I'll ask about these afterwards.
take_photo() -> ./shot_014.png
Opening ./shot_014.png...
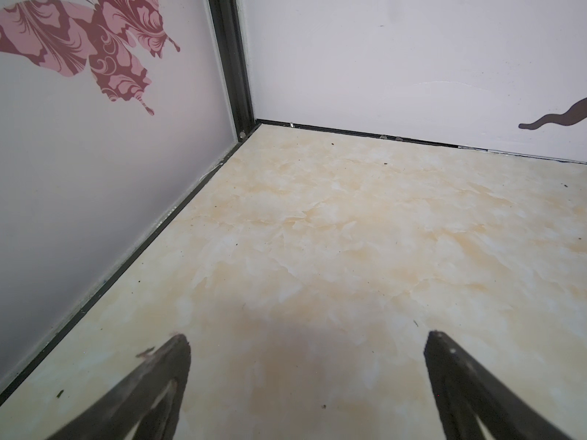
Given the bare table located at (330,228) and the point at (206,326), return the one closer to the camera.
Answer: The point at (206,326).
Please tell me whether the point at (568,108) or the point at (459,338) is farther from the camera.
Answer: The point at (568,108).
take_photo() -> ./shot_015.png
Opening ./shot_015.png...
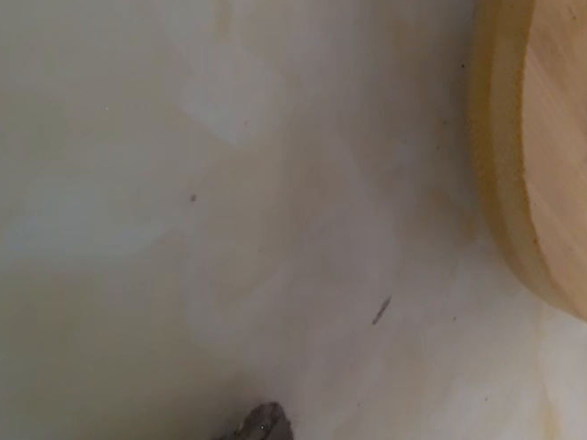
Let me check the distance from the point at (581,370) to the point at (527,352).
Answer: 26 mm.
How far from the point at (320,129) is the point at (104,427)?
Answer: 49 mm.
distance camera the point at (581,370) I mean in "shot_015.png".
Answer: 157 mm.
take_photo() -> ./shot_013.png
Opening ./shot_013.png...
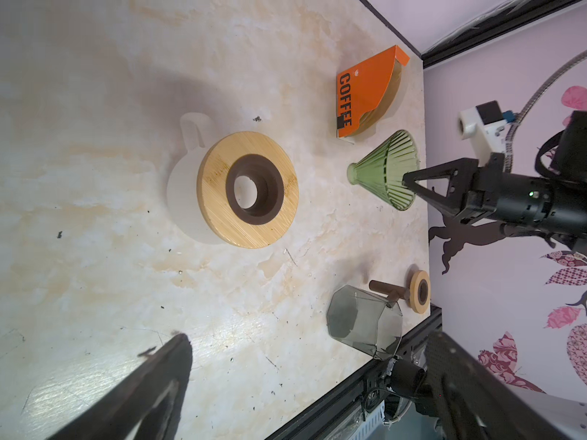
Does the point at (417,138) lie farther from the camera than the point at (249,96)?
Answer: Yep.
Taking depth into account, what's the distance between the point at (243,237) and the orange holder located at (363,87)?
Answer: 329 mm.
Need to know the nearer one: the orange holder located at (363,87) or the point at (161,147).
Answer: The point at (161,147).
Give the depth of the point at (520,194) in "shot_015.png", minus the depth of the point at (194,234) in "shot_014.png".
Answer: -178 mm.
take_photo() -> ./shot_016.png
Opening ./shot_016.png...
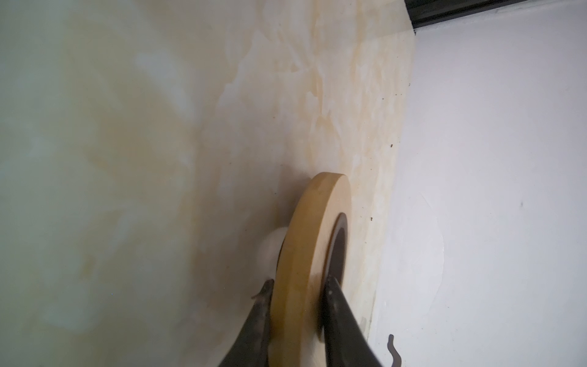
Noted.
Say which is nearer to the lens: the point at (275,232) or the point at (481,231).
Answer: The point at (275,232).
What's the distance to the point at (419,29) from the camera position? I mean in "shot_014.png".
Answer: 326 mm.
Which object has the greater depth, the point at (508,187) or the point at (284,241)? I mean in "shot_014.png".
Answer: The point at (508,187).
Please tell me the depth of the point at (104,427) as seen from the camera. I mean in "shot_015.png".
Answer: 99 mm.
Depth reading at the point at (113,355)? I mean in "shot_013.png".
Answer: 245 mm.
